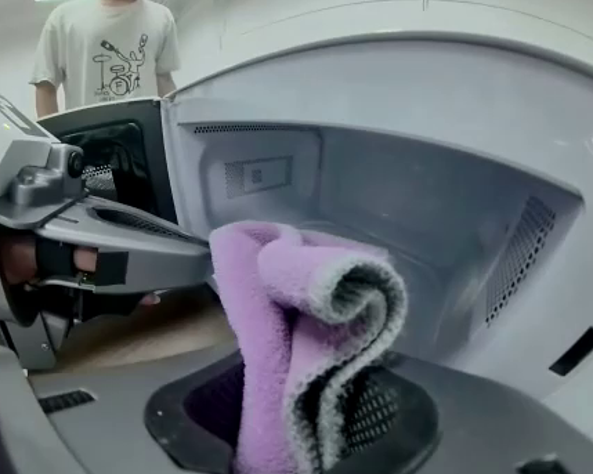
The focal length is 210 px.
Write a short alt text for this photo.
A gripper holds a folded purple and grey cloth in front of an open microwave.
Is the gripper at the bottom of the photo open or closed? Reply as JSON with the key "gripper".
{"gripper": "closed"}
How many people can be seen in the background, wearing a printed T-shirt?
There is one person in a printed T-shirt in the background.
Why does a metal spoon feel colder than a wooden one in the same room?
Metal conducts heat away from your hand faster than wood does.
Which has the larger distance to the camera, the surface at (476,162) or the folded purple cloth at (286,315)?
the surface at (476,162)
